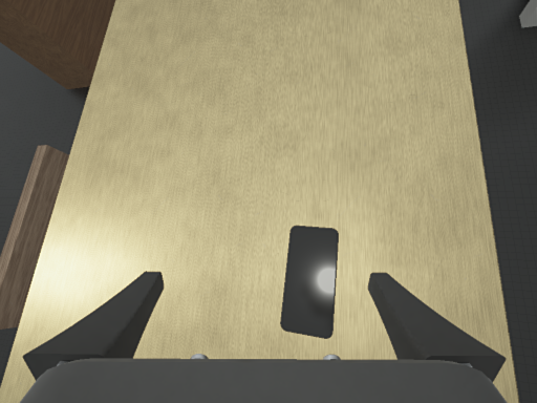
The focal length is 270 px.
In which lateral direction, left or right, does the surface at (136, 258) sit relative to the gripper?
Answer:
left
Is 15 cm more than the distance from the fingertips to the phone at pixel (310, 281)? (Y/N)
Answer:
N
I'd like the distance from the camera to the surface at (136, 258).
Answer:
46.4 cm
how far ahead along the gripper direction is the surface at (383, 169)
Answer:
29.2 cm
Which side of the fingers is the surface at (248, 151) on, and how far over?
Answer:
left 3.4 cm
For this image, determine the depth of the surface at (248, 151).
Answer:
46.9 cm
